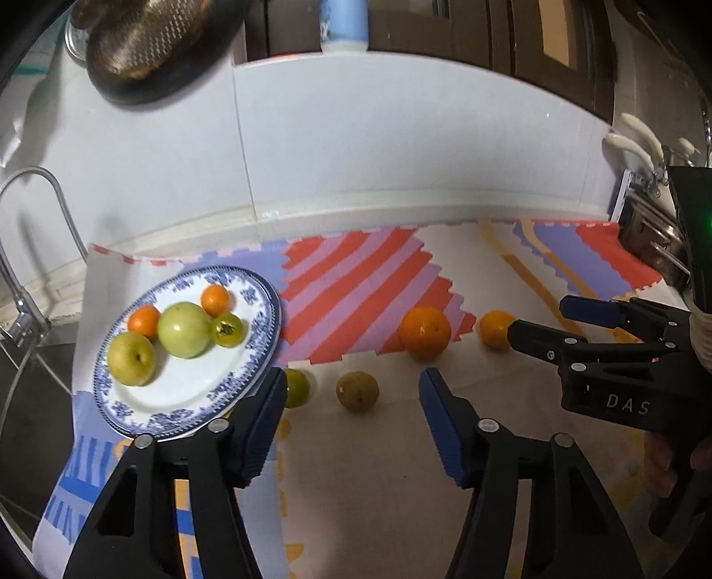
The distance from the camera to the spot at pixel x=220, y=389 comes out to 7 inches.
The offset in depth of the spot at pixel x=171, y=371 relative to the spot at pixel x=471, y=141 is -4 inches.
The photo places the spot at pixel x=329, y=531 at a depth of 5 inches.
